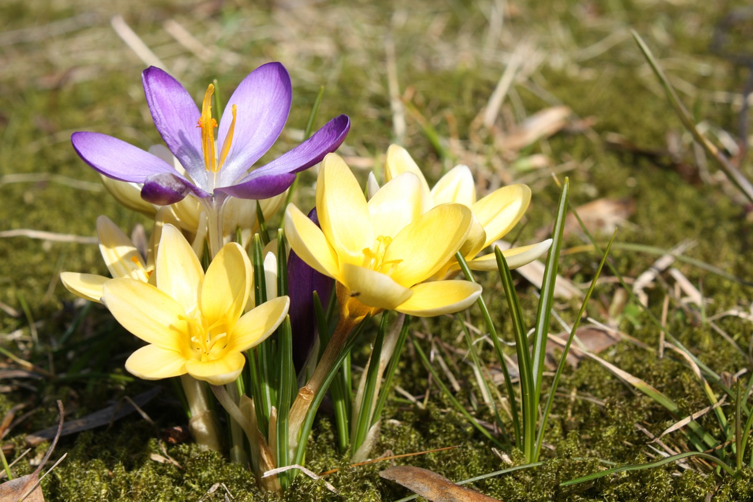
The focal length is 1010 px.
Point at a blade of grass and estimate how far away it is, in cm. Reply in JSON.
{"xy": [566, 345], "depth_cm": 24.4}
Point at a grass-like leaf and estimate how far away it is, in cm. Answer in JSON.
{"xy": [651, 465], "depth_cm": 24.6}
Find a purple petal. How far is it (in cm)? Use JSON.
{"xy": [304, 301], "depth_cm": 24.4}
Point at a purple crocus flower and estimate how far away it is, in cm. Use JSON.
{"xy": [211, 153], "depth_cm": 23.1}
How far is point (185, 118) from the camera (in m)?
0.241
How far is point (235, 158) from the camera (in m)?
0.241
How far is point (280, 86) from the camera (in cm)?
24.4
